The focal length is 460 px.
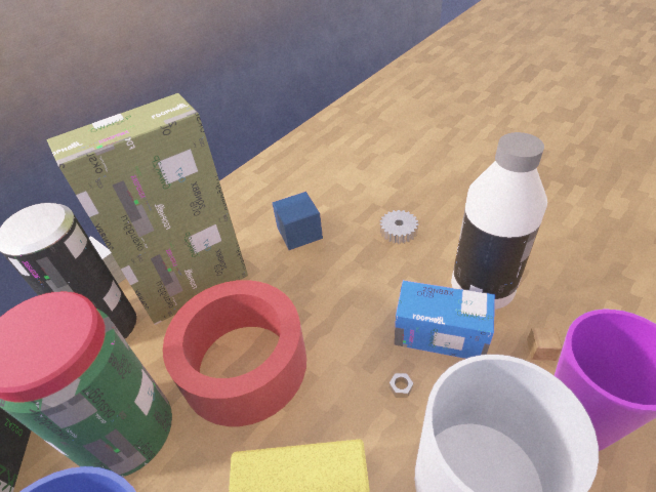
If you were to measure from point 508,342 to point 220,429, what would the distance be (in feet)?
0.800

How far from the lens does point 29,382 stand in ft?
0.782

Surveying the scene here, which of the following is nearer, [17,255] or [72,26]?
[17,255]

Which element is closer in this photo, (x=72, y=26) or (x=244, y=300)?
(x=244, y=300)

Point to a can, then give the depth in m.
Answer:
(63,260), 0.332 m

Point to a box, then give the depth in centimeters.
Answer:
(444, 320), 35.4 centimeters

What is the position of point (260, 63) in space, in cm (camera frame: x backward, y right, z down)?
(-85.7, -12.5, -34.0)

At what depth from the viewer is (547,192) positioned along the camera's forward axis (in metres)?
0.513

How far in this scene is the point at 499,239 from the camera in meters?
0.348

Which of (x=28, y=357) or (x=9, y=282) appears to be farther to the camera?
(x=9, y=282)

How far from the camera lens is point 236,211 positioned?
528 millimetres

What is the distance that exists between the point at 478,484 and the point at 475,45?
703 millimetres

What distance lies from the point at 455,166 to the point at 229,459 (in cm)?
40.4

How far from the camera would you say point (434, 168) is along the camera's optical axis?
0.557 metres

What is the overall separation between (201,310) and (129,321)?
8.4 cm

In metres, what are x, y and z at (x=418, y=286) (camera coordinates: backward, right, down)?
(-0.379, 0.075, 0.033)

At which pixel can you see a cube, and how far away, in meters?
(297, 220), 0.455 meters

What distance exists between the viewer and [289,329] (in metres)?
0.354

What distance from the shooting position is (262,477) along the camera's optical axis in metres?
0.301

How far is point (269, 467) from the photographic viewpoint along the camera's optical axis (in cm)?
30.5
